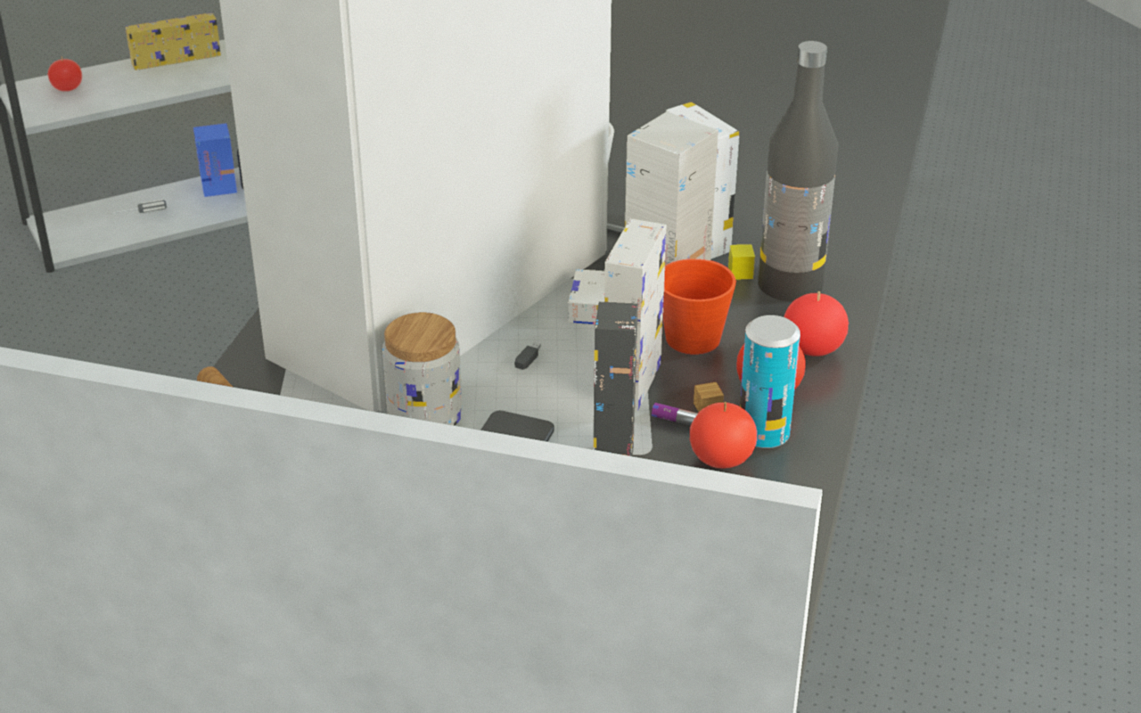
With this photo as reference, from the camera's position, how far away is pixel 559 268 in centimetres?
191.6

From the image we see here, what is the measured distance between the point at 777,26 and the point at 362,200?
1.13m

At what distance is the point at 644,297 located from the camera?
65.52 inches

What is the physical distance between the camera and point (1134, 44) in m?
4.21

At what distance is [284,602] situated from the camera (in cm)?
127.8

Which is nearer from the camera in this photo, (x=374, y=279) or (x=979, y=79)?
(x=374, y=279)

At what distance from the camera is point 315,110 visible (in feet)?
5.10

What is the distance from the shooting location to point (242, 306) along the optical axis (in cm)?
322.0

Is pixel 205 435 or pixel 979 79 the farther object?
pixel 979 79

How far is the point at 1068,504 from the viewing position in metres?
2.74

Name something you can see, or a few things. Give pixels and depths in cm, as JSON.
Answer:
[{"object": "block", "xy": [742, 261], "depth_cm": 193.0}, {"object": "box", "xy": [674, 183], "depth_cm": 181.4}]

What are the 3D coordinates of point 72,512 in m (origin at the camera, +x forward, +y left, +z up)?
(1.284, 0.388, -0.121)

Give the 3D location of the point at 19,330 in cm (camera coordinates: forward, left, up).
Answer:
(315.1, 105.3, 5.0)

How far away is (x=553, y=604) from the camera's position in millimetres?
1200

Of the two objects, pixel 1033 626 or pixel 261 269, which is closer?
pixel 261 269

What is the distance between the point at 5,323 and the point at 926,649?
1831 millimetres

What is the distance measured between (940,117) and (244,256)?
65.29 inches

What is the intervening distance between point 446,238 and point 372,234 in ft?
0.39
